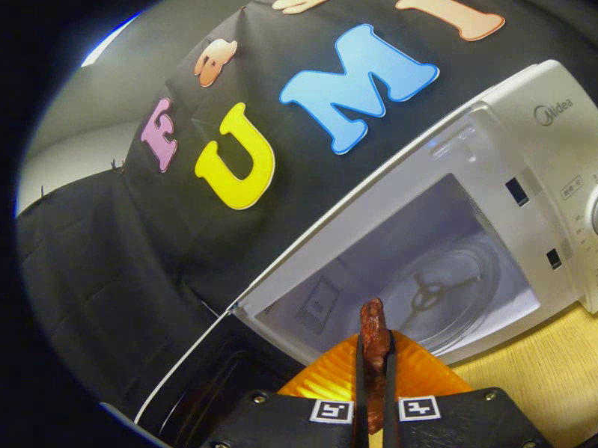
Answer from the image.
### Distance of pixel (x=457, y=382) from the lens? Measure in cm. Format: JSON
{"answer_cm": 6.1}

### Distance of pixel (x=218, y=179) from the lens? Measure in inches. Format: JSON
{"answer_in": 29.7}

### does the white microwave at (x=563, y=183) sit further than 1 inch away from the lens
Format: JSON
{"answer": true}

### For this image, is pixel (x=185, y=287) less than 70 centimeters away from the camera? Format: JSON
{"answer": false}

